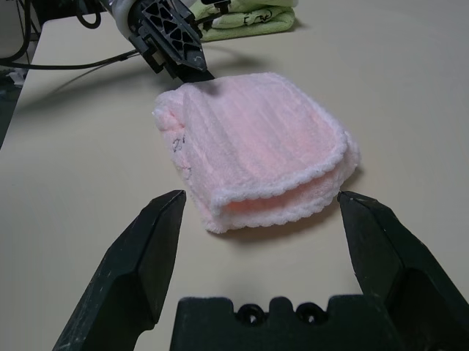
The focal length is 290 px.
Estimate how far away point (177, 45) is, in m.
0.27
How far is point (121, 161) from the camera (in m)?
0.26
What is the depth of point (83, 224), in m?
0.21
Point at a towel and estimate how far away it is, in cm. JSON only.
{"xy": [262, 157], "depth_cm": 20.6}
